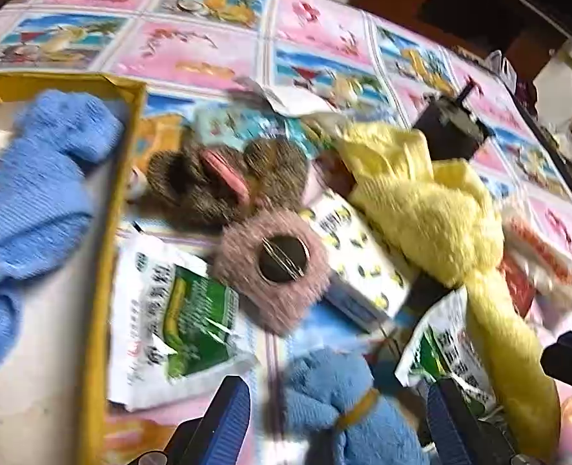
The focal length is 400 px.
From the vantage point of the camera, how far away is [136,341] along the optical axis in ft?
0.51

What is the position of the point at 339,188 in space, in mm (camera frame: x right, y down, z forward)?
(36, -30, 273)

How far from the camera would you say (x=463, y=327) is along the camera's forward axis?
0.19 metres

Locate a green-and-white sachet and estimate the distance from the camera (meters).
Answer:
(175, 321), 0.157 meters

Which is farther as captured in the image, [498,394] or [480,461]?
[498,394]

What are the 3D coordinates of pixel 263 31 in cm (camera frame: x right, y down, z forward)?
(-3.1, -23.1, 41.6)

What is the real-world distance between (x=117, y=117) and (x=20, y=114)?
7.1cm

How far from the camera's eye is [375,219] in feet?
0.72

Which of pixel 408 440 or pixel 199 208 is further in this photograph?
pixel 199 208

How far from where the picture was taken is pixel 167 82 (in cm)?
29.7

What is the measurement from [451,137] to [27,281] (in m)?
0.30

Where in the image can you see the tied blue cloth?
(350, 431)

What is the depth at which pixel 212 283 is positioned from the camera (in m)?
0.18

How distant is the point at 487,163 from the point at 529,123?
0.28 m

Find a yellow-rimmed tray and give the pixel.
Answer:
(98, 283)

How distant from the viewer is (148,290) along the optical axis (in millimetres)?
171

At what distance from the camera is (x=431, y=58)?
538 millimetres

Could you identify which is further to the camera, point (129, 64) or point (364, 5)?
point (364, 5)

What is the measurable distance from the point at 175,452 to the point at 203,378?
7.7cm

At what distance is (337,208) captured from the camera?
0.22 meters

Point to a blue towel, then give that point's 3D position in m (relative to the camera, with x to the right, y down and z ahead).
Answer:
[15, 218], at (-0.112, -0.010, 0.137)
